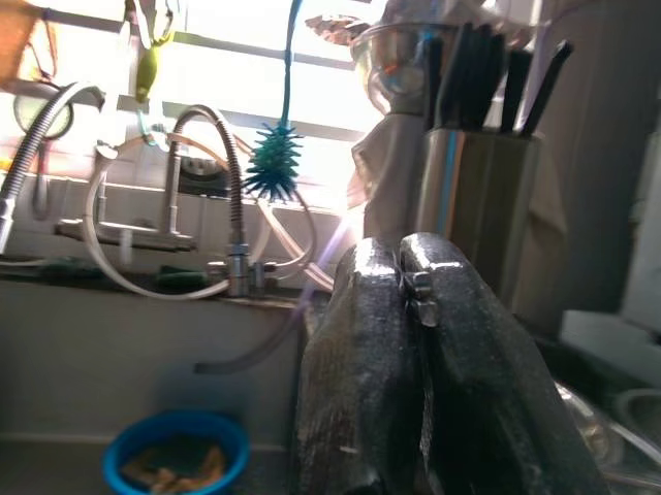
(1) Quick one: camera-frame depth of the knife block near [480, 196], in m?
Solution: around 0.405 metres
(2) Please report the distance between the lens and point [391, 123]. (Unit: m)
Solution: around 0.506 metres
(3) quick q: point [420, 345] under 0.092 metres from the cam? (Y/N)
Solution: Y
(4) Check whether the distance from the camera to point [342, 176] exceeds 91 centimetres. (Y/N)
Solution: N
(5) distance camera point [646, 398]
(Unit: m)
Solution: around 0.335 metres
